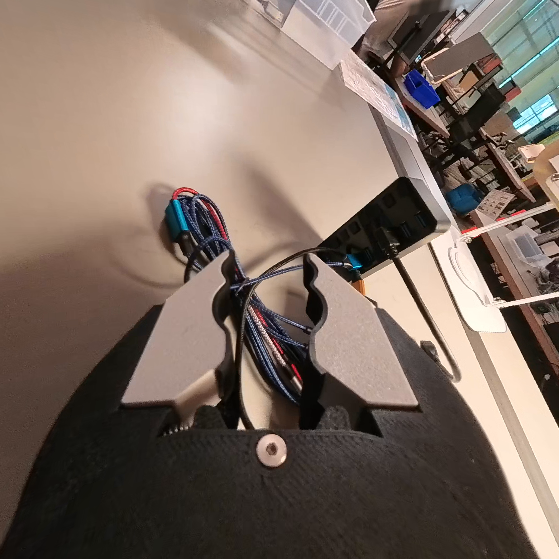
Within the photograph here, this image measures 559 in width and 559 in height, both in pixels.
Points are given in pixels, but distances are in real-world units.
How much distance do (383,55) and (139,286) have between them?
8.295 ft

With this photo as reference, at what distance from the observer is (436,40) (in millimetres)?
2737

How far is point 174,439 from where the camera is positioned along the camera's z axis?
0.05 metres

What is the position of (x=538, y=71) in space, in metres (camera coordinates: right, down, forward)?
(4.897, -3.959, 4.918)

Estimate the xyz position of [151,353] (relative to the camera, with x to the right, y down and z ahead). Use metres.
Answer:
(-0.039, 0.022, 0.074)

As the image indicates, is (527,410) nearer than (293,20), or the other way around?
(527,410)

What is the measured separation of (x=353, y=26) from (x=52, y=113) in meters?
0.55

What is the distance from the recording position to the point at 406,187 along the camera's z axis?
0.617ft

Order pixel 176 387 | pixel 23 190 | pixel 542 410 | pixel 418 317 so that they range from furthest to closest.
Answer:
pixel 542 410, pixel 418 317, pixel 23 190, pixel 176 387

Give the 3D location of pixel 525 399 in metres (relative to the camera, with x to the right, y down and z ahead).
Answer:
(0.373, 0.183, 0.399)

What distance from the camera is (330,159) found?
1.215 feet

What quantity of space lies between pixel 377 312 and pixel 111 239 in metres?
0.16

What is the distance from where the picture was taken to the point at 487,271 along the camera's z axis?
1.53 meters

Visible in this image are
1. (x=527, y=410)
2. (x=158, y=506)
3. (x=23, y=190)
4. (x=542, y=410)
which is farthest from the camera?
(x=542, y=410)

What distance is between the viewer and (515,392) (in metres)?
0.39

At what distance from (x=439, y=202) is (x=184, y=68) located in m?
0.56

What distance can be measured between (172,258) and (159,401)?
0.13 metres

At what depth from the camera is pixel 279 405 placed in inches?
6.89

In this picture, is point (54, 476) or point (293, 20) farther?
point (293, 20)

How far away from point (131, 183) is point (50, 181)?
0.05 meters

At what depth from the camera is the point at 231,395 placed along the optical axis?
15.8 centimetres

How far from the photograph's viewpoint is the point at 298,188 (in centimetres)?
29.4
